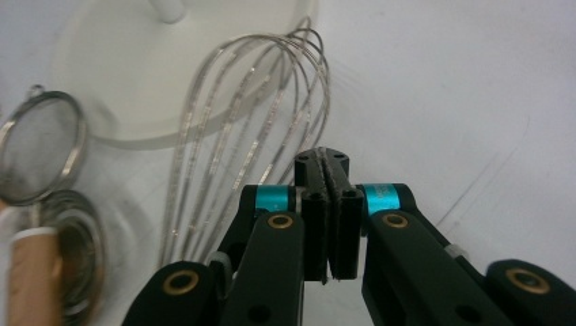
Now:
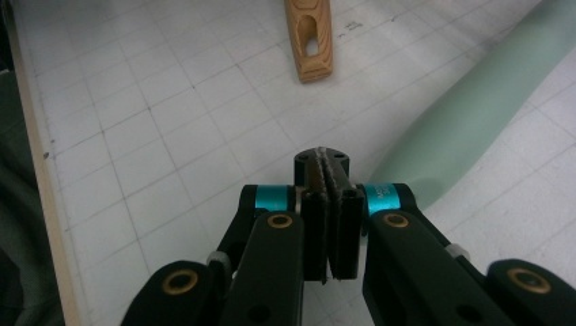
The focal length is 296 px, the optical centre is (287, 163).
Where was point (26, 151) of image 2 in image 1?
out of view
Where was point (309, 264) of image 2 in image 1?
on the gripper
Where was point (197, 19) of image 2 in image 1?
out of view
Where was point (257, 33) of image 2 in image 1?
out of view
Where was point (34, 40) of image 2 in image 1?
out of view
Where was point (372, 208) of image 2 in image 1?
on the gripper
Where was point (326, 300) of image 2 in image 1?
moved
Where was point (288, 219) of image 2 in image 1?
on the gripper
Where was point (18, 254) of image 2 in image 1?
out of view
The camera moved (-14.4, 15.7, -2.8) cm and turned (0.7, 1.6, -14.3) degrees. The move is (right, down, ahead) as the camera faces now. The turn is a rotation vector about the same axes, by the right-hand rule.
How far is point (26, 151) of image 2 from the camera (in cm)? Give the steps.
In image 1: out of view, so can't triangulate
Depth ≈ 23.6 cm
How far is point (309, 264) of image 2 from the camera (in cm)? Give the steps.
In image 1: it moves with the camera, so can't triangulate
Depth ≈ 7.7 cm
